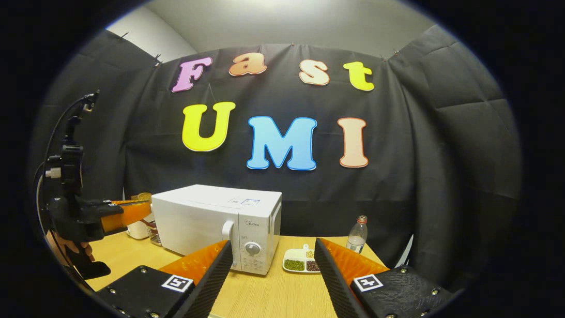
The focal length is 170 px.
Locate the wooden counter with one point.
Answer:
[273, 304]

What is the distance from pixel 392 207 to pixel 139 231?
1.189 metres

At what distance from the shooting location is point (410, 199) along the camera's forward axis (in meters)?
0.698

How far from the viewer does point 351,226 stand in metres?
0.741

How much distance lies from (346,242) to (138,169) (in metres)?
1.265

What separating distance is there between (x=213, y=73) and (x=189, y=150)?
0.603 metres

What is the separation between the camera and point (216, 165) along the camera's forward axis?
824 mm

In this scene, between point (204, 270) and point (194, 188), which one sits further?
point (194, 188)

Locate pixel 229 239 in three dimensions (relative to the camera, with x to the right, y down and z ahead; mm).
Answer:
(-125, 216, 339)

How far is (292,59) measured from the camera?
91.0 cm

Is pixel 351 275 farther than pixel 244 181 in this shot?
No

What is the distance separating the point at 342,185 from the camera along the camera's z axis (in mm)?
775

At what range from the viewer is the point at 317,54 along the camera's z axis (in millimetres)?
921

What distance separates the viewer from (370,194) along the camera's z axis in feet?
2.455

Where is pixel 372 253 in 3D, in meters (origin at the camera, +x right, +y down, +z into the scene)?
(0.366, 0.407, 0.480)

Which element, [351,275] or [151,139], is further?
[151,139]

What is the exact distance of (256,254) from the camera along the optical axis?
0.359 meters

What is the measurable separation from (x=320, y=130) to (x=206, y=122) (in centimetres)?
62.6
